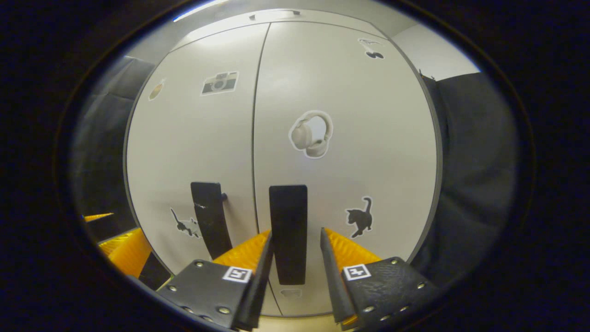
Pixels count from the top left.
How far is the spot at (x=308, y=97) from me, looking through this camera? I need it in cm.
13.0

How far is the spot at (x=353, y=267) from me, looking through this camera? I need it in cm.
6.3

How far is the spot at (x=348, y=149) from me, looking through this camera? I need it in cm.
13.5

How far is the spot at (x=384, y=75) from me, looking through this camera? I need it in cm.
13.3

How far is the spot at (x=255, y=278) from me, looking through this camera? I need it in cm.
6.0

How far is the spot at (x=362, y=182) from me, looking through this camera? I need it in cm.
13.8

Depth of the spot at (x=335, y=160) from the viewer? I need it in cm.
13.5

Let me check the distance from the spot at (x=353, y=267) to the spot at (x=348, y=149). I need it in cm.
11.5

